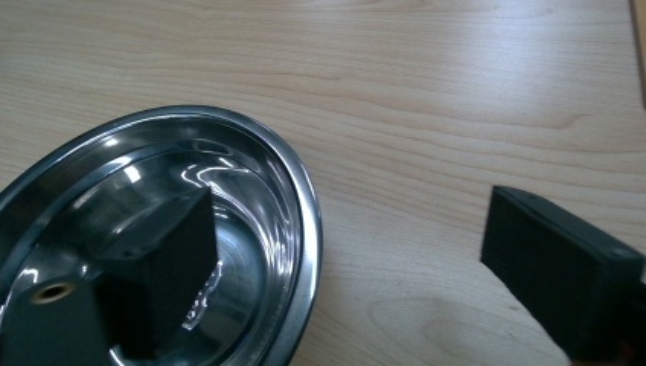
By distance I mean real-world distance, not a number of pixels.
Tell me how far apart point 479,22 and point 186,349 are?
0.255 m

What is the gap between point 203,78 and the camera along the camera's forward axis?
0.772 feet

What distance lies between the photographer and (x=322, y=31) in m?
0.245

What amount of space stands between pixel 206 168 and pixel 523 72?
0.186 m

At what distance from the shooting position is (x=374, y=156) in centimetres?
17.6

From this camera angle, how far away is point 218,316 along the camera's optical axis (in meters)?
0.132

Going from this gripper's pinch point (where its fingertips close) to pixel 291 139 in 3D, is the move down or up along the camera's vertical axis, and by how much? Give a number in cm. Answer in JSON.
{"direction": "up", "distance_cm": 3.1}

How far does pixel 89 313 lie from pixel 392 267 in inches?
4.42

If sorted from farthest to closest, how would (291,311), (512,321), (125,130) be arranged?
(125,130) > (512,321) > (291,311)

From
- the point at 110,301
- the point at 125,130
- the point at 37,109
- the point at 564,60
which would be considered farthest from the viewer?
the point at 37,109

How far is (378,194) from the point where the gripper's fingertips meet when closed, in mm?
54

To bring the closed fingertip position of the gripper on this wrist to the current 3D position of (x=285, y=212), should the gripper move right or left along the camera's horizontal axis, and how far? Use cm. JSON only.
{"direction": "left", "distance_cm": 2.3}

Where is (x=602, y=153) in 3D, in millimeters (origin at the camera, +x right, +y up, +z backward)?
(135, 14, -158)

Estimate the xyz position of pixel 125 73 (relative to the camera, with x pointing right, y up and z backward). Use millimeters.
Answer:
(-151, 84, -253)

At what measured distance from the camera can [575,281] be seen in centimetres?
6.4

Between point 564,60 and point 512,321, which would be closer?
point 512,321

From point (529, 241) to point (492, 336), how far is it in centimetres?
6.5

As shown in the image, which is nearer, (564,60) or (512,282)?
(512,282)

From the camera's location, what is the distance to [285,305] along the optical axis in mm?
100

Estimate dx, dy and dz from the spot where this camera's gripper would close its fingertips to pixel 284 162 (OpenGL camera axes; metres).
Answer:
(-0.023, 0.014, -0.011)

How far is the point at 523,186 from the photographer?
0.506ft

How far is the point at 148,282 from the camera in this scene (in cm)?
6.3

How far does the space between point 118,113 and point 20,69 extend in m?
0.136

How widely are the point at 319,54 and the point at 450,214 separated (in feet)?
0.474

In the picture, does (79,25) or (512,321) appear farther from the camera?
(79,25)

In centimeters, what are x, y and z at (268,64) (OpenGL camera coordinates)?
(-3.7, 8.3, -23.2)

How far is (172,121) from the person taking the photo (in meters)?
0.145
